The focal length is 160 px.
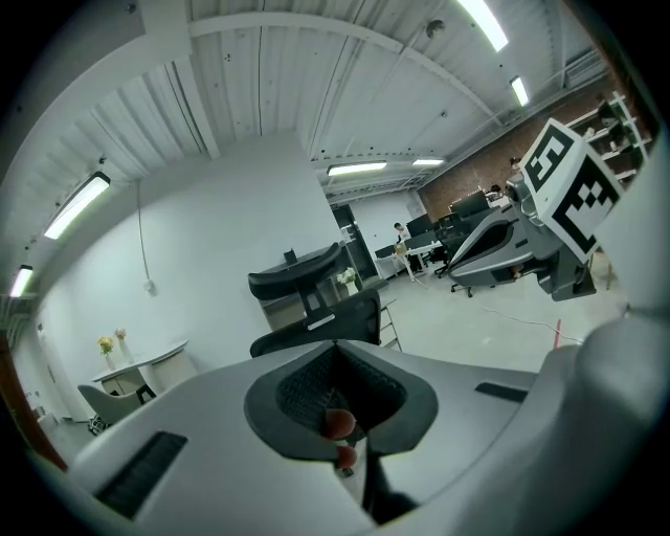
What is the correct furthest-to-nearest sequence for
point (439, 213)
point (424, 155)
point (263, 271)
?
point (439, 213)
point (424, 155)
point (263, 271)

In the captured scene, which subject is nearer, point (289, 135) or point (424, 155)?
point (289, 135)

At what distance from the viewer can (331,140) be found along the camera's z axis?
2064 millimetres

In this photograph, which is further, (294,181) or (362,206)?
(362,206)

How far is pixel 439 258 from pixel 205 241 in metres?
3.794

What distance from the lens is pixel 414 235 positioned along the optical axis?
10.264 feet

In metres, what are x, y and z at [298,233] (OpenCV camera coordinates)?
(-0.333, -0.301, 1.422)

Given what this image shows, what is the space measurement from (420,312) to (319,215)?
6.159 ft

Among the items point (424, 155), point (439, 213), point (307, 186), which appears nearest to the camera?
point (307, 186)

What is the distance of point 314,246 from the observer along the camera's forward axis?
1451 mm

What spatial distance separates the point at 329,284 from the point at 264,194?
106.2 cm

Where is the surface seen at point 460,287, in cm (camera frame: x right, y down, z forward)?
(201.4, 33.7, 215.2)

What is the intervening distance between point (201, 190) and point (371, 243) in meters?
4.058

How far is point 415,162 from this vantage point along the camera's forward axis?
2.958 m

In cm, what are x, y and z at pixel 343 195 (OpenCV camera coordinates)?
(24.4, -197.1, 413.9)

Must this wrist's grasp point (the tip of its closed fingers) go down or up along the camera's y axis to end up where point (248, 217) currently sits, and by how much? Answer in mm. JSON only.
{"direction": "up", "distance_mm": 503}

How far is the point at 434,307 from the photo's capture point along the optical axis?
6.540 ft

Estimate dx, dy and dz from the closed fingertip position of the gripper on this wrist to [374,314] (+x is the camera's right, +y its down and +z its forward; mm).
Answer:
(150, 141, 502)

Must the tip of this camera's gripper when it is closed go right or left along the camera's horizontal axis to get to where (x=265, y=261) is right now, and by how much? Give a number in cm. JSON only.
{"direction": "left", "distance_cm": 61.0}

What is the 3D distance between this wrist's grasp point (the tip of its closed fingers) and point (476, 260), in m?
0.159

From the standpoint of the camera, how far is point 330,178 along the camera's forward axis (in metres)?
2.938

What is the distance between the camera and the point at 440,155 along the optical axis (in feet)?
11.733

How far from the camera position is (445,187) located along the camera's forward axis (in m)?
4.183

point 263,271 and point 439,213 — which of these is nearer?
point 263,271

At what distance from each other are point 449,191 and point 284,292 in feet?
19.045

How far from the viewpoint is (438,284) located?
8.806ft

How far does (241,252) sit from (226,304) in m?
0.453
